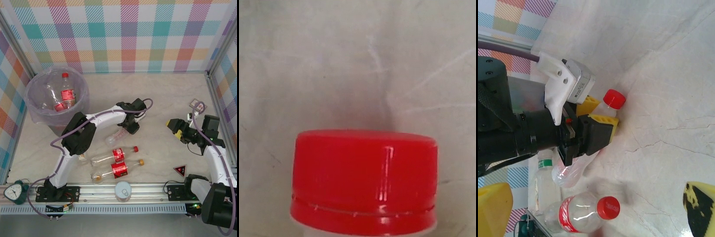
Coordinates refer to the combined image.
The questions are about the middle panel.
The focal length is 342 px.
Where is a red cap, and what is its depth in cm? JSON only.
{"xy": [365, 177], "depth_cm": 6.5}
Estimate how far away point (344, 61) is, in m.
0.08
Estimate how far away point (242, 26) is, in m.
0.08
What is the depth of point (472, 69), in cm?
8.2
